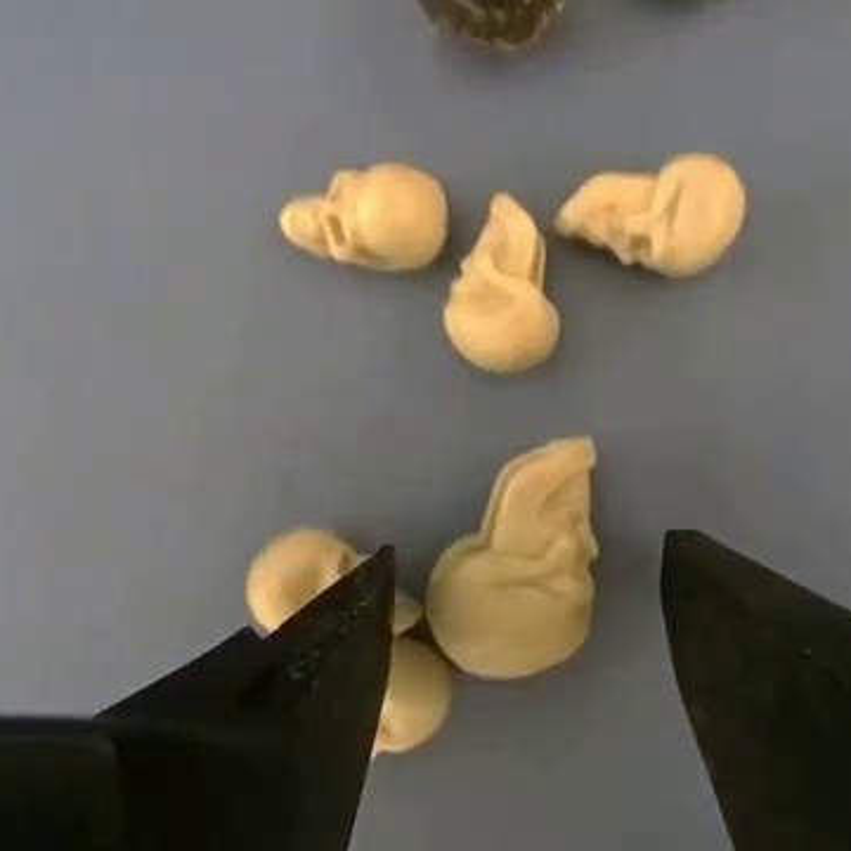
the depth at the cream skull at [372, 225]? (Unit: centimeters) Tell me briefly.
The cream skull at [372, 225] has a depth from the camera of 10.8 centimeters.

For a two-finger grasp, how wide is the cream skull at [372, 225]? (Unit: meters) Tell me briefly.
The cream skull at [372, 225] has a width of 0.013 meters.

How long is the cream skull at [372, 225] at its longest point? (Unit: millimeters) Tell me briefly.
The longest measurement of the cream skull at [372, 225] is around 26 millimeters.

